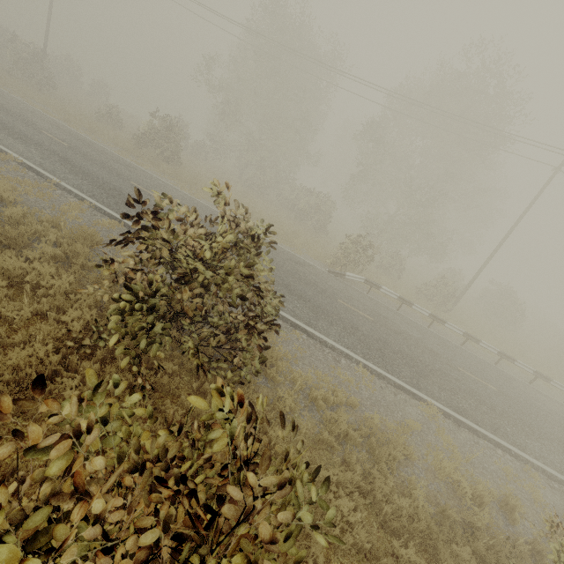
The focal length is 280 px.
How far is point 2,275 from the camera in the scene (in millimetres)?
5781

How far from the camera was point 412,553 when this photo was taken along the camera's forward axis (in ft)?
14.1

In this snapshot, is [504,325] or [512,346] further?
[504,325]

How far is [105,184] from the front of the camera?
40.4 feet

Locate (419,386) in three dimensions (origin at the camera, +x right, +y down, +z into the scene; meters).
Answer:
(4.58, 3.49, 9.42)

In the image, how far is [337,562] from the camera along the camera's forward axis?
14.2 feet

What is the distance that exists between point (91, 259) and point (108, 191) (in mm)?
5975

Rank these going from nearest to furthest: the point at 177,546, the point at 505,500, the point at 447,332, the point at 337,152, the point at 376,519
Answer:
the point at 177,546
the point at 376,519
the point at 505,500
the point at 447,332
the point at 337,152

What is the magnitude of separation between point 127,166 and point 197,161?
44.7ft

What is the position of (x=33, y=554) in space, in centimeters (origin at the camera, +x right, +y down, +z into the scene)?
(-113, 124, 128)

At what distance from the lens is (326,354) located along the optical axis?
8.91m

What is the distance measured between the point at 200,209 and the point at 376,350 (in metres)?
11.5

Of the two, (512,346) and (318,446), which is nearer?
(318,446)

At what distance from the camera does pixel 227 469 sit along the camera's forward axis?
1.80 metres

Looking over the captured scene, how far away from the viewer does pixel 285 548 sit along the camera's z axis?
1.71 metres

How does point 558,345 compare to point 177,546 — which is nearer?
point 177,546

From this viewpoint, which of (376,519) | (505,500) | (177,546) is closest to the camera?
(177,546)

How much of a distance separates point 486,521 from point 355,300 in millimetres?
9098

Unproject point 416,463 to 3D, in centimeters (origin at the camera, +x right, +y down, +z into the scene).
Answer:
(315, 425, 661)

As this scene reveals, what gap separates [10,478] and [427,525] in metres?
6.67

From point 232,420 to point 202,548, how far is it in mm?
526

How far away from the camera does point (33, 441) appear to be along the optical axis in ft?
5.17

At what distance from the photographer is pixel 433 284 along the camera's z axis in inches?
814
